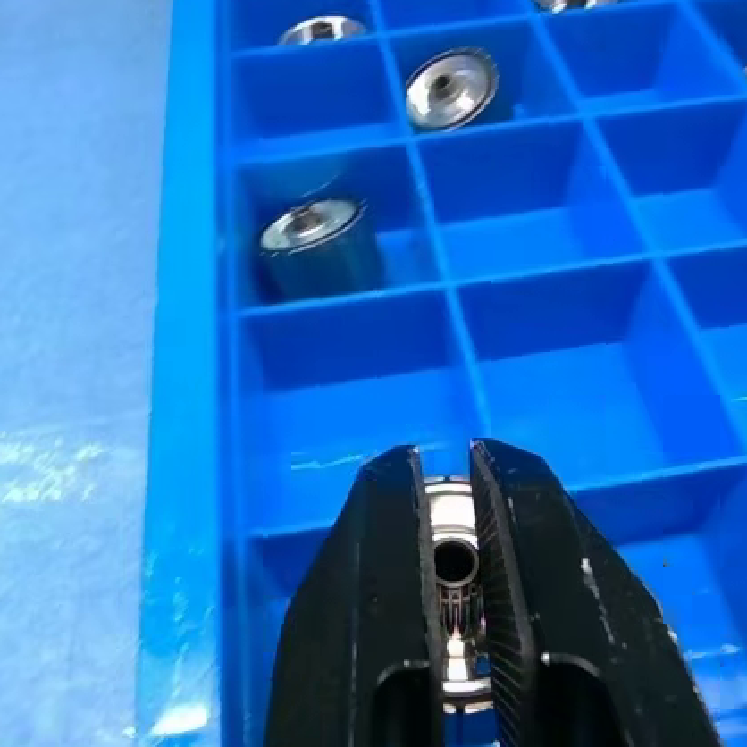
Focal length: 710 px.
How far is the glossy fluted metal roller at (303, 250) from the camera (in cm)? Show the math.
Actual span ≈ 3.2 cm
Edges: (259, 258), (376, 239)
Apparent span = √((376 − 259)² + (258 − 239)²) = 119 px
Distance = focal length × actual span / apparent span = 710 × 3.2 / 119 = 19.1 cm
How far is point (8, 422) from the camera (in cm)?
21.1
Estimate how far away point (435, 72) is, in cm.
22.7
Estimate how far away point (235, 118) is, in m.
0.21
